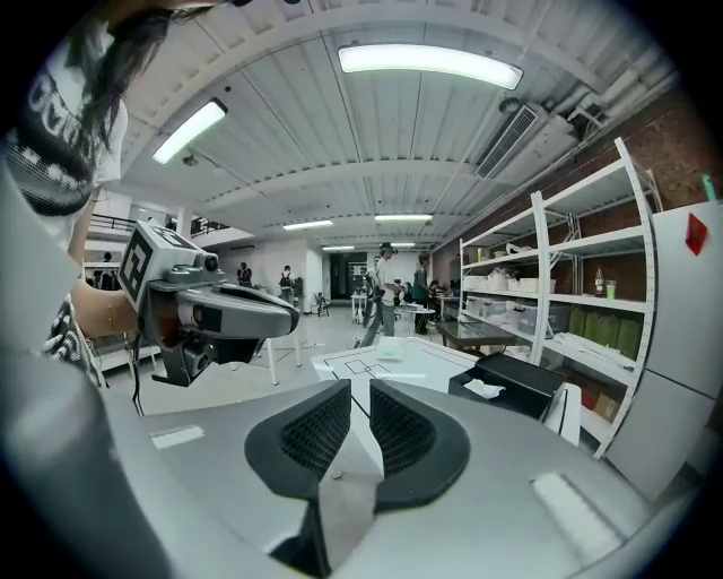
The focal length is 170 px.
The point at (375, 250) has a depth from the camera of 5.5 m.
Ranking the point at (247, 313) and the point at (498, 219) by depth, the farther comes out as the point at (498, 219).
The point at (501, 257) sits 1.9 m from the camera.
The segment joining the point at (247, 313) and the point at (501, 257) has a length of 2.7 m.
Comparing the point at (225, 232) and the point at (228, 218), the more distant object is the point at (225, 232).
Seen from the camera, the point at (453, 149) lies at a depth of 1.8 m.
